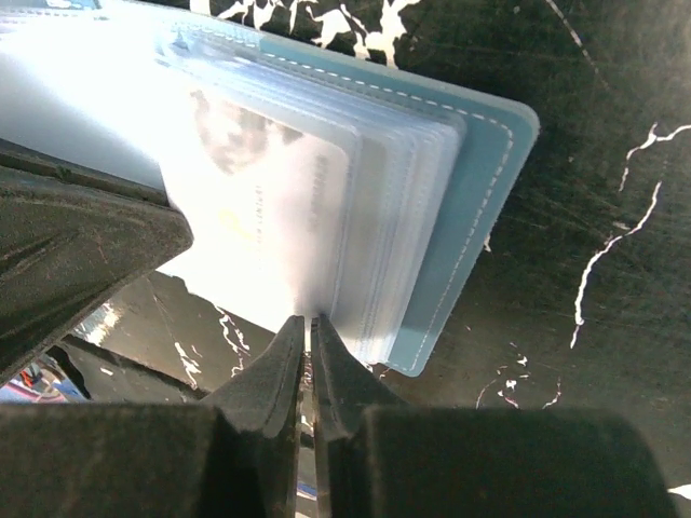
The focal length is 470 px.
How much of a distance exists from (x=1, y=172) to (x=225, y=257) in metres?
0.063

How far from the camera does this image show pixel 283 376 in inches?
3.60

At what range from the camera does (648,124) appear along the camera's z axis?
0.286 feet

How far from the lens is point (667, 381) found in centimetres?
12.7

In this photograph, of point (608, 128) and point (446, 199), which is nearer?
point (608, 128)

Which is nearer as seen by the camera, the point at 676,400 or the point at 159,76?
the point at 159,76

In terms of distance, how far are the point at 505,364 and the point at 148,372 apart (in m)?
0.228

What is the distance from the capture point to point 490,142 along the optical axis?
0.326ft

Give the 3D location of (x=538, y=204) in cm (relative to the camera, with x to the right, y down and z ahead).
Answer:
(4.2, -1.2, 10.6)

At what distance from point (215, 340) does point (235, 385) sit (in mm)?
134

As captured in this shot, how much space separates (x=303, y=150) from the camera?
0.105 m

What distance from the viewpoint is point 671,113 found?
0.279ft

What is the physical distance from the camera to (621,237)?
104mm

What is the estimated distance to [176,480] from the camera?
36mm

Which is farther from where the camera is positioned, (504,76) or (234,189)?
(234,189)

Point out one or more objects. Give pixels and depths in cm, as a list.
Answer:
- card holder (485, 162): 10.3 cm

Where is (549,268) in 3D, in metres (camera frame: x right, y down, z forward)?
(0.049, 0.002, 0.116)

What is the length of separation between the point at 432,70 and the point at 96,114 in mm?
97
